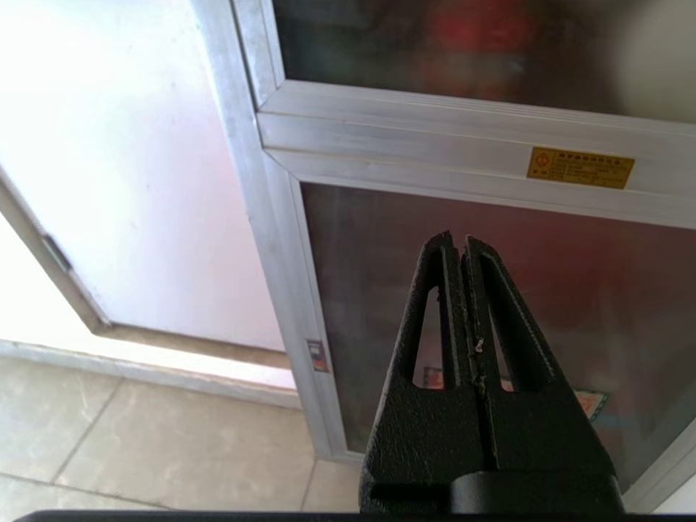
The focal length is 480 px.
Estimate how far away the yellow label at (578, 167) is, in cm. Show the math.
Real size ≈ 8.5 cm
Opposite edges: (529, 162), (629, 174)
Size in pixels = √((629 - 529)² + (174 - 162)²) = 101 px
Distance from the camera = focal length · real size / size in pixels = 480 · 8.5 / 101 = 40.4 cm
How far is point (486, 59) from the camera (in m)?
0.362
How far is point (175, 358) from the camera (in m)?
1.152
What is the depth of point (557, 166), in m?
0.407
